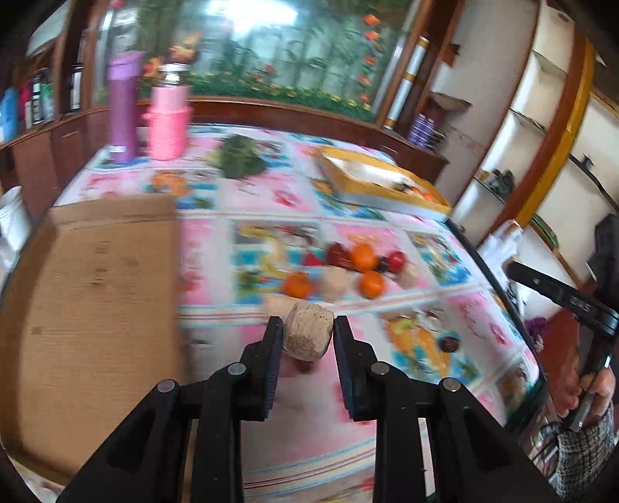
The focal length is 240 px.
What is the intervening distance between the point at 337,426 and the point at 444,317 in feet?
0.689

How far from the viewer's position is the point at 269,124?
44.33 inches

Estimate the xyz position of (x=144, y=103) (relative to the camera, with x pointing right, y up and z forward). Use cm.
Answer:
(-82.8, 79.3, 78.7)

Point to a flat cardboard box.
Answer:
(97,294)

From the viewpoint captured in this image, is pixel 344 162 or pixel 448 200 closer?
pixel 344 162

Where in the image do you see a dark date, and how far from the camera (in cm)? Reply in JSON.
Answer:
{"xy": [449, 343], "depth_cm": 23.5}

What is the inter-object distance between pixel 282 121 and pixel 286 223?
3.555 feet

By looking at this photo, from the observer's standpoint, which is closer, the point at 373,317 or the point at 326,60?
the point at 373,317

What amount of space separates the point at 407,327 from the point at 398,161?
146.1 cm

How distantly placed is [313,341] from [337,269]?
0.142m

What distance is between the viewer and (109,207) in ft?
0.678

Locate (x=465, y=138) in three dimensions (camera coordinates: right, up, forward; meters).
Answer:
(1.141, 0.885, 1.285)

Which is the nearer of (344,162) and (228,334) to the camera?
(228,334)

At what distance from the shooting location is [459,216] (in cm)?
128.9

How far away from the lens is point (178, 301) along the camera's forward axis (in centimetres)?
19.9

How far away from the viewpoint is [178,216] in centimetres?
27.5

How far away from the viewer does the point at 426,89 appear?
1154 mm

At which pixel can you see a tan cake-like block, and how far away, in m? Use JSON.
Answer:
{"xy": [308, 336], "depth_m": 0.109}

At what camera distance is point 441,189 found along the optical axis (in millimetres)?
1557

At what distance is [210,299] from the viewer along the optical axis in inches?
8.34
